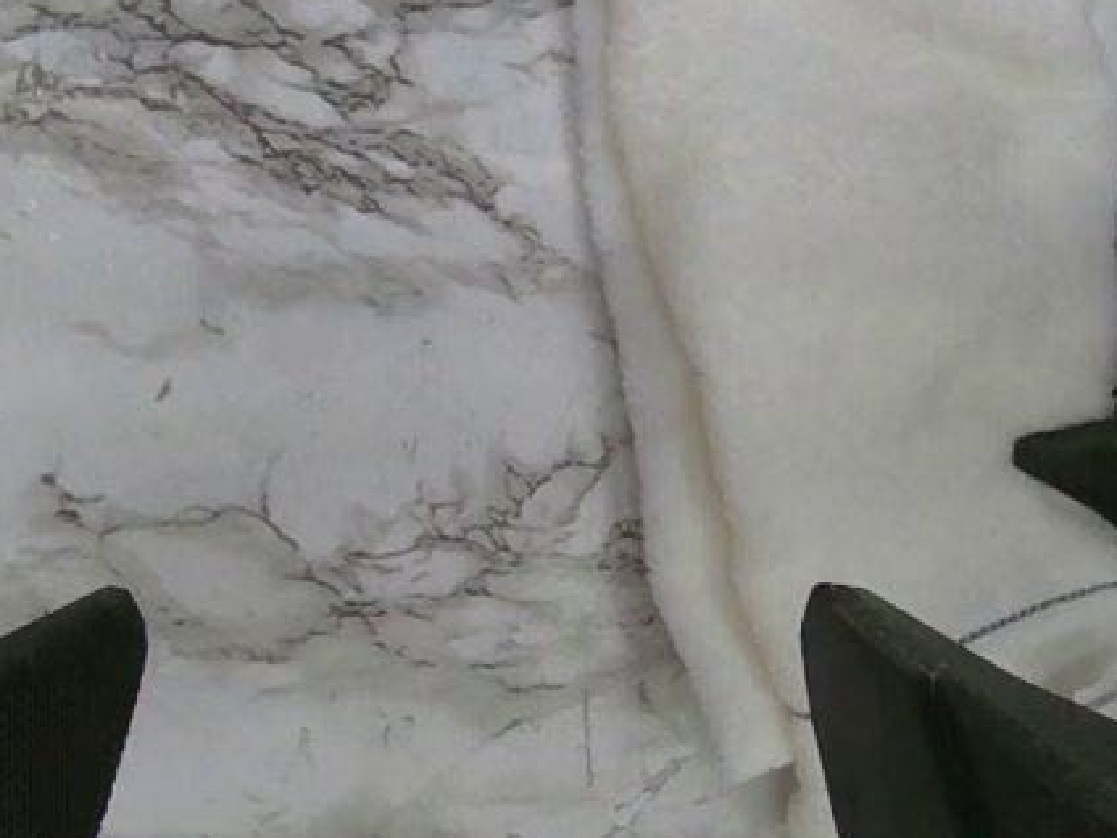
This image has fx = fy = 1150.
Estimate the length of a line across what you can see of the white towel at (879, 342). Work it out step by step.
Physical size ≈ 14.5 cm
Endpoints: (623, 367), (1111, 321)
Size in the image = √((1111 - 623)² + (367 - 321)²) = 490 px
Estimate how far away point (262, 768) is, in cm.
31.3
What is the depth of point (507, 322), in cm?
30.6
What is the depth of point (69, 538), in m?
0.287
